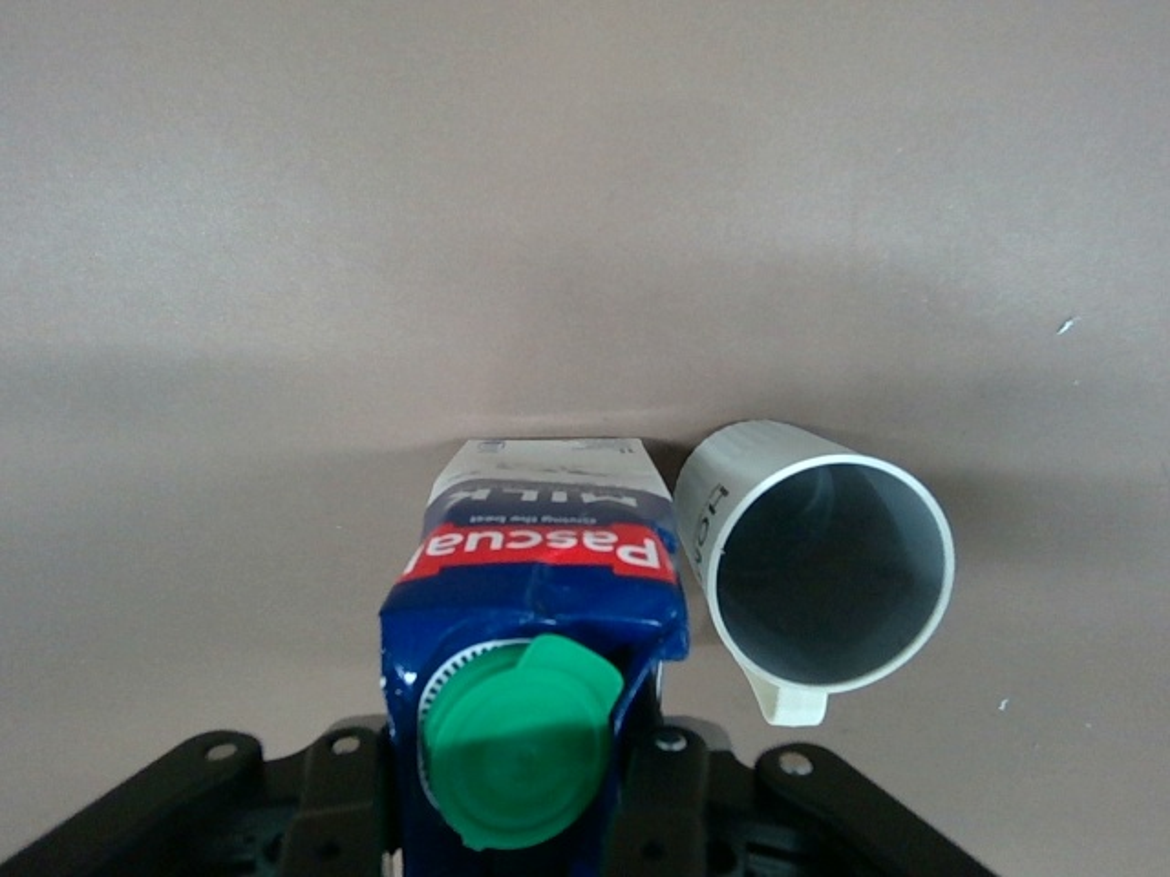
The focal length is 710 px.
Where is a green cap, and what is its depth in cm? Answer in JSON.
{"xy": [518, 735], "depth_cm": 11.1}
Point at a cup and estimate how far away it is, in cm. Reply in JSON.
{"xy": [818, 547], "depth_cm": 30.7}
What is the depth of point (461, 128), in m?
0.287
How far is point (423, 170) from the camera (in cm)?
29.0
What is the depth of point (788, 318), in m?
0.306
